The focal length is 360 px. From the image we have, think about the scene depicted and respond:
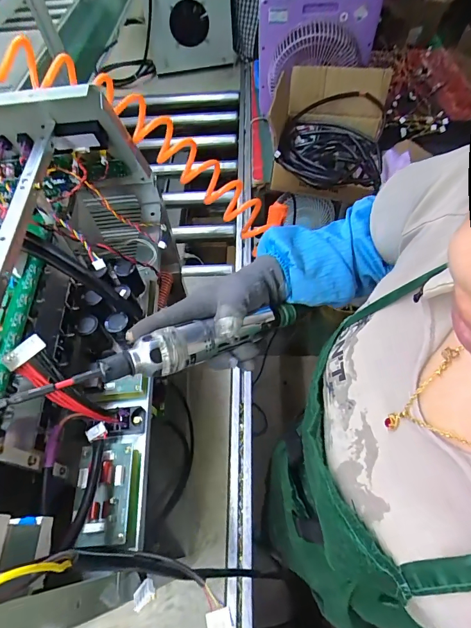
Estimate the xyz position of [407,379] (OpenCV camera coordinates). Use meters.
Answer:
(0.118, 0.045, 0.245)

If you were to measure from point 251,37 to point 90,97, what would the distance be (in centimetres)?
133.6

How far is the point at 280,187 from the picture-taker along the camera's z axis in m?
1.009

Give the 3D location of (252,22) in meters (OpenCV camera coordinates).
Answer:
(0.067, -1.141, 1.401)

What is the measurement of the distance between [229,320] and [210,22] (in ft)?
4.862

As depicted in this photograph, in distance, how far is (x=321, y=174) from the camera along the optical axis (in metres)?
0.875

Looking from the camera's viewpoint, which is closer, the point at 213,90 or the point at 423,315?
the point at 423,315

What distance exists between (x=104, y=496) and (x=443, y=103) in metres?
1.393

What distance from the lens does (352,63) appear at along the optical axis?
95.5cm

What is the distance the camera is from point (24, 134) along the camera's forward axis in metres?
0.478

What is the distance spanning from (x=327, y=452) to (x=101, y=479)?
0.246m

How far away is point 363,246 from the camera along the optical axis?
414 mm

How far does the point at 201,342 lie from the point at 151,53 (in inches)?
58.85

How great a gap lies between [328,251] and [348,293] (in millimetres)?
52

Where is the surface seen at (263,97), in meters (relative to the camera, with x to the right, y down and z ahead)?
(0.088, -0.683, 1.128)

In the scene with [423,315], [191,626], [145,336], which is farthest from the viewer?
[191,626]

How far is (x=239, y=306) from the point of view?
0.326 m

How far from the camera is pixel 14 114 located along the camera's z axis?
428mm

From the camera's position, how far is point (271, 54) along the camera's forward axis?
3.334 ft

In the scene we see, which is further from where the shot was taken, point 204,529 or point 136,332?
point 204,529

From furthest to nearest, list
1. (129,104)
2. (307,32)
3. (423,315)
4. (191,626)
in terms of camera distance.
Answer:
(307,32)
(191,626)
(129,104)
(423,315)

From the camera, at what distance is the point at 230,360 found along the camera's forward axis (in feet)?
1.180

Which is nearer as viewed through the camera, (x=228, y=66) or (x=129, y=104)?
(x=129, y=104)
